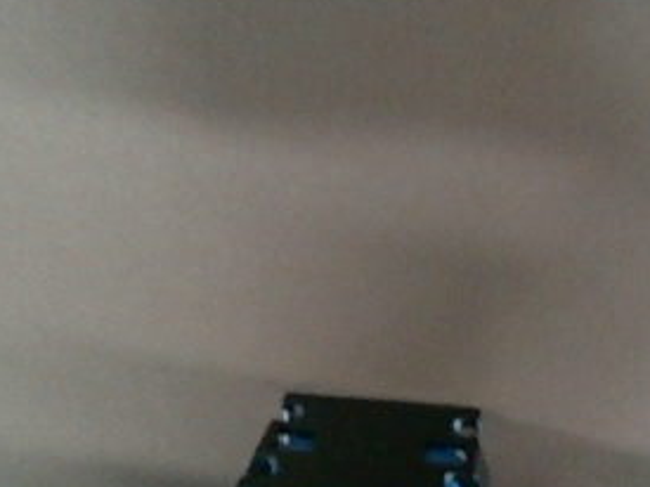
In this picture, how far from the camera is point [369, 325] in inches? Close to 5.6 inches.
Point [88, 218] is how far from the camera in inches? Depth: 5.7 inches.
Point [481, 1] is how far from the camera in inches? Its depth is about 4.8 inches.
